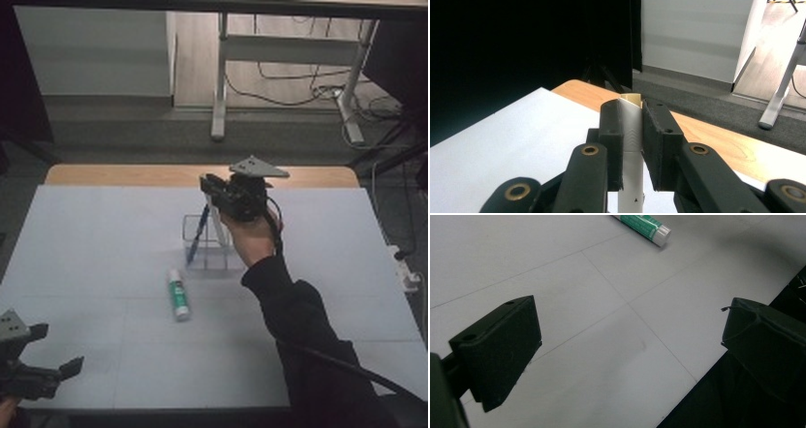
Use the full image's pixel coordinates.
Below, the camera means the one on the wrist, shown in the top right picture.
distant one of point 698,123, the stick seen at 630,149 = point 698,123
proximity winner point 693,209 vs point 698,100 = point 693,209
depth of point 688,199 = 0.071 meters
